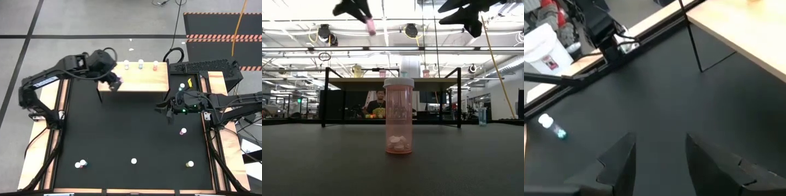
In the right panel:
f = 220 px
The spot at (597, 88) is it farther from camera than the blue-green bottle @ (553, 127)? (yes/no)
Yes.
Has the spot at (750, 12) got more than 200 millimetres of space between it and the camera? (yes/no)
Yes.
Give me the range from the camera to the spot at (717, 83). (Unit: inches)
18.1
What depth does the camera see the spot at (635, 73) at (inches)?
23.3
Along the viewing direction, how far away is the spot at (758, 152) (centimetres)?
34.0
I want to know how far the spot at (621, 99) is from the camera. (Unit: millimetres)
541
